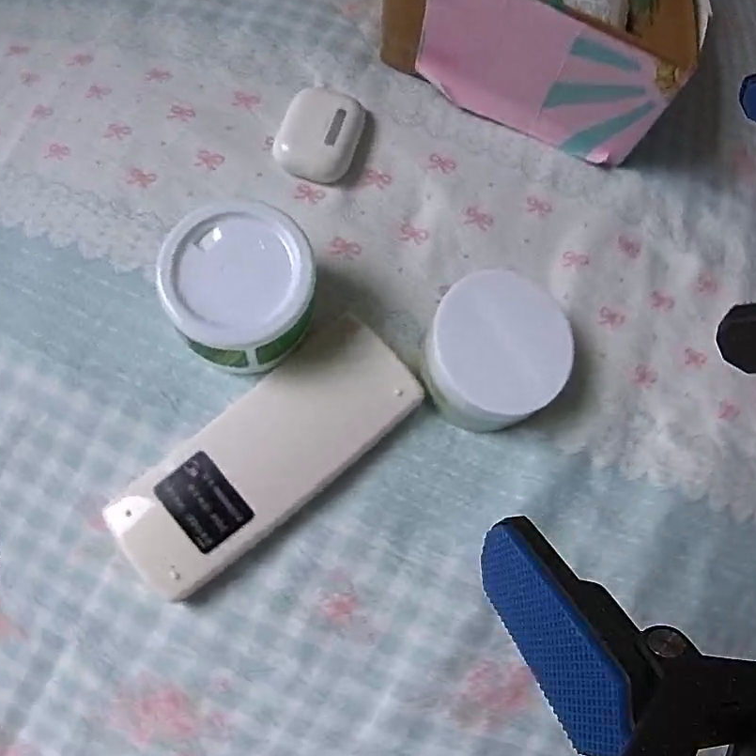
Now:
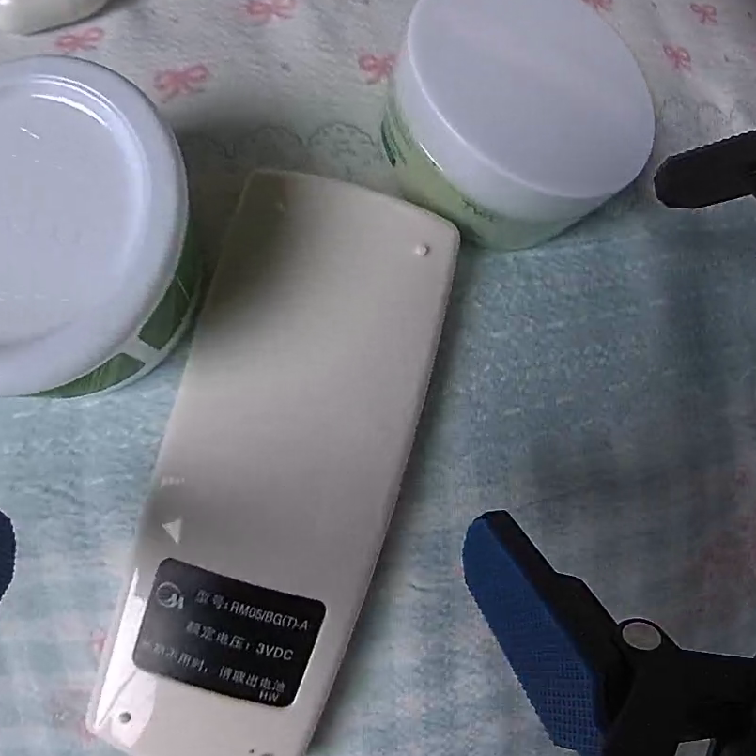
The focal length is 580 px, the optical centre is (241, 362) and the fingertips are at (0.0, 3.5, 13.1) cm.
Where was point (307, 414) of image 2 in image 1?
[300, 430]
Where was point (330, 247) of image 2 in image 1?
[357, 366]
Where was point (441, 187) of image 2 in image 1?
[426, 370]
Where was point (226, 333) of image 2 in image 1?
[288, 375]
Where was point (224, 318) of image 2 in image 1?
[292, 369]
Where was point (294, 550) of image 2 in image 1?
[258, 479]
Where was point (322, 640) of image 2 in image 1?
[242, 531]
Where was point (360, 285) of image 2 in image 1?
[360, 391]
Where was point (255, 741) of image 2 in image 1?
[178, 562]
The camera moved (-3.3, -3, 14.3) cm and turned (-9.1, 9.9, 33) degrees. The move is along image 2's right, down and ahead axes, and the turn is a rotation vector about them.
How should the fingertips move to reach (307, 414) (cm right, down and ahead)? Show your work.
Match in image 1: (300, 430)
Lens distortion: small
Corrected for the turn = (300, 430) rotated by (9.1, -9.9, -33) degrees = (206, 328)
Disparity in x = 206 - 307 = -101 px
Pixels from centre = 206 - 241 = -35 px
Depth = (focal length × move right - pixels from centre × move ahead) / disparity = (580 × (-3.3) - (-35) × 14.3) / (-101) = (-1914 - (-500.5)) / (-101) = -1413.5 / (-101) = 14.0 cm
Right of the camera = (x - centre x) × depth / focal length = (307 - 241) × 14.0 / 580 = 1.6 cm
Down from the camera = (y - centre y) × depth / focal length = (414 - 362) × 14.0 / 580 = 1.3 cm
Offset = (right, down, depth) - fingertips = (1.6, 1.3, 14.0) - (0.0, 3.5, 13.1) = (1.6, -2.2, 0.9) cm
Between the fingers? no
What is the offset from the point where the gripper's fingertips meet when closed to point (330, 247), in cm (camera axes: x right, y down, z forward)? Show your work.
Match in image 1: (357, 366)
Lens distortion: small
Corrected for the turn = (357, 366) rotated by (9.1, -9.9, -33) degrees = (219, 243)
Disparity in x = 219 - 330 = -111 px
Pixels from centre = 219 - 241 = -22 px
Depth = (focal length × move right - pixels from centre × move ahead) / disparity = (580 × (-3.3) - (-22) × 14.3) / (-111) = (-1914 - (-314.6)) / (-111) = -1599.4 / (-111) = 14.4 cm
Right of the camera = (x - centre x) × depth / focal length = (330 - 241) × 14.4 / 580 = 2.2 cm
Down from the camera = (y - centre y) × depth / focal length = (247 - 362) × 14.4 / 580 = -2.9 cm
Offset = (right, down, depth) - fingertips = (2.2, -2.9, 14.4) - (0.0, 3.5, 13.1) = (2.2, -6.4, 1.3) cm
Between the fingers? no
